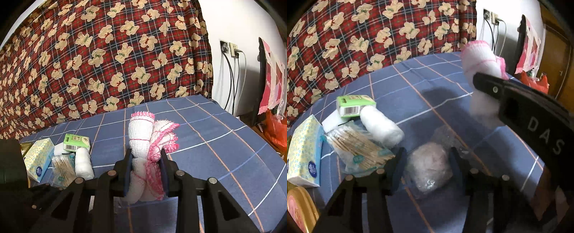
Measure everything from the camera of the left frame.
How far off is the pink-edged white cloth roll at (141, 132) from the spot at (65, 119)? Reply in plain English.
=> Close to 20.0 in.
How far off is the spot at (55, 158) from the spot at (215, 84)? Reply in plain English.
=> Close to 28.4 in.
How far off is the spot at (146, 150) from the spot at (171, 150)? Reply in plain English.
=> Close to 1.2 in.
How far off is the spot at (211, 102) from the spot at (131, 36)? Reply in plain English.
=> Close to 16.1 in.
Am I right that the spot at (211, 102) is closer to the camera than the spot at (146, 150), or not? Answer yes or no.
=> No
